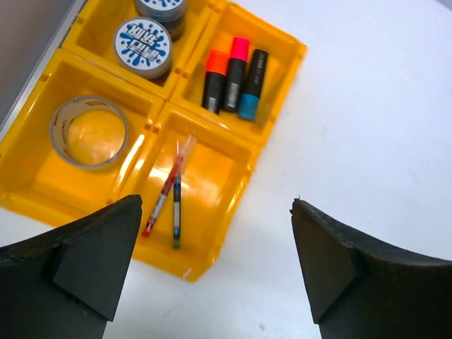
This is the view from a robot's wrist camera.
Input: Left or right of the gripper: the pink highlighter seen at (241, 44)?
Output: right
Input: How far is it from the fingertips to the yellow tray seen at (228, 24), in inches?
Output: 12.5 in
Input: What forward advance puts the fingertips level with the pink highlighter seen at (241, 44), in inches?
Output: 11.7 in
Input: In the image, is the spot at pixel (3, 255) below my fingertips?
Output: yes
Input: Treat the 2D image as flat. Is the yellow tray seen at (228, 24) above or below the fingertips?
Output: above
